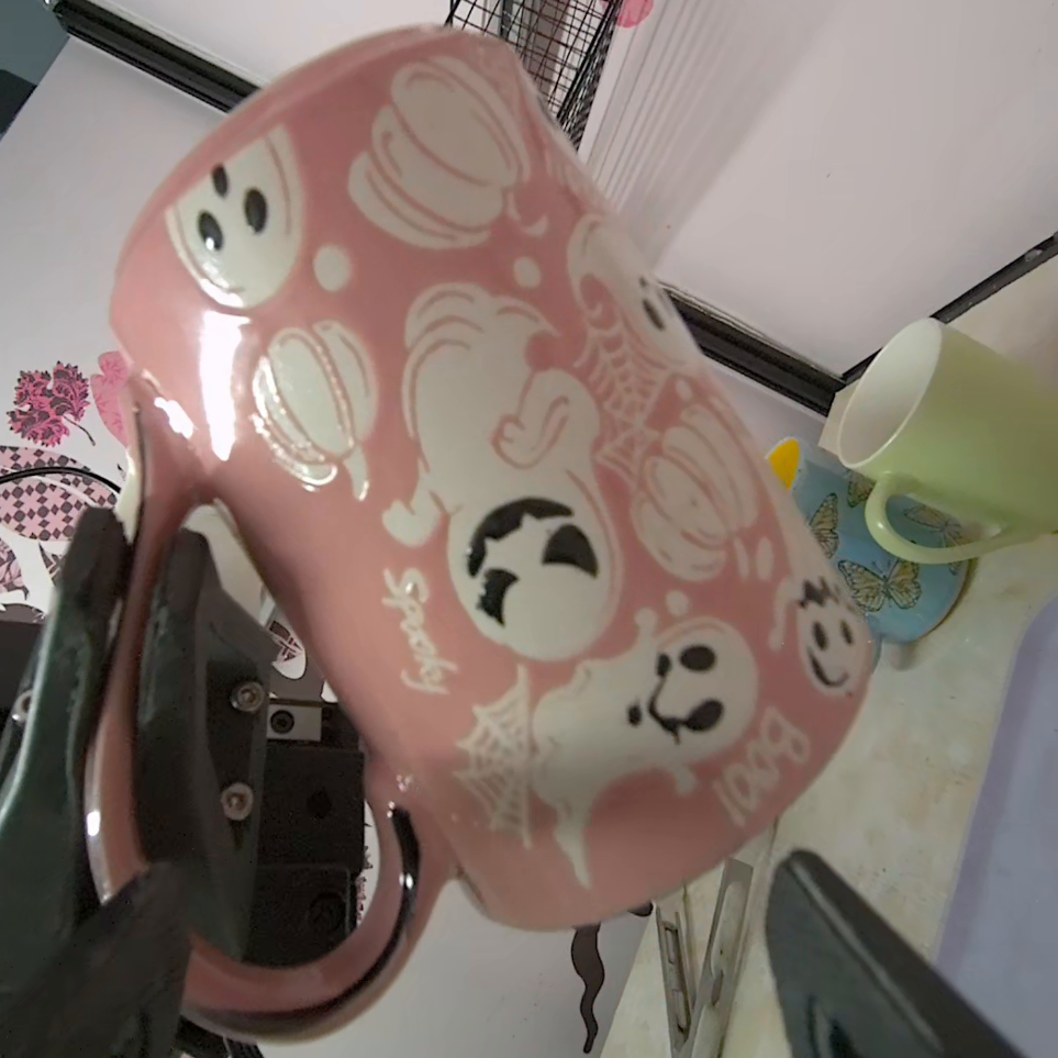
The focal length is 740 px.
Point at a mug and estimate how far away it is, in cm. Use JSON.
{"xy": [420, 372], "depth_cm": 9.2}
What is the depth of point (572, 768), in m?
0.096
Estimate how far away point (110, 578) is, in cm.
11.5
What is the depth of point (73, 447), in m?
0.787
